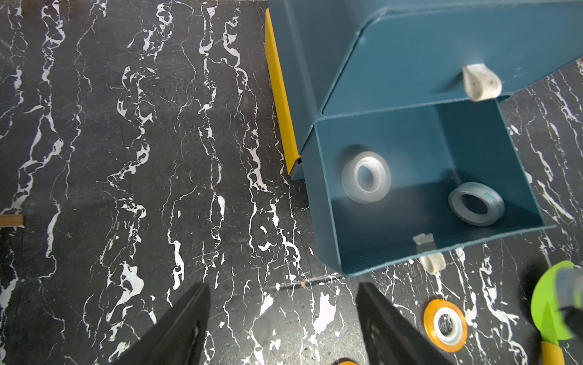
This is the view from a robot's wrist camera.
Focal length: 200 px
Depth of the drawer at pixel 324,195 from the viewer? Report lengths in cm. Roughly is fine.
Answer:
16 cm
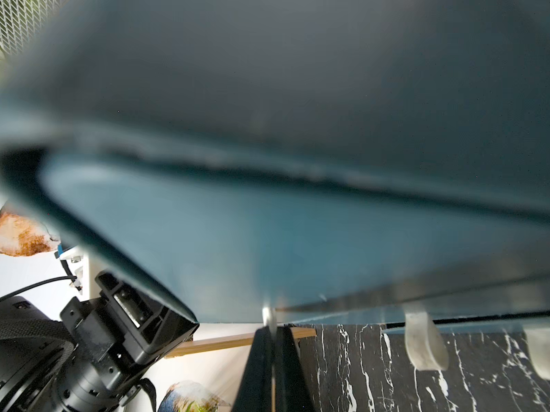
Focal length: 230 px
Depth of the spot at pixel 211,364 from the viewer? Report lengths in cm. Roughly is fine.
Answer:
58 cm
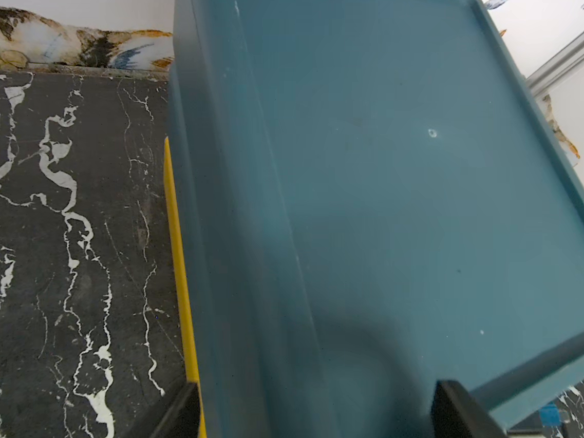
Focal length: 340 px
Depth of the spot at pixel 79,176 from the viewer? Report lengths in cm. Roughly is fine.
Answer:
31 cm
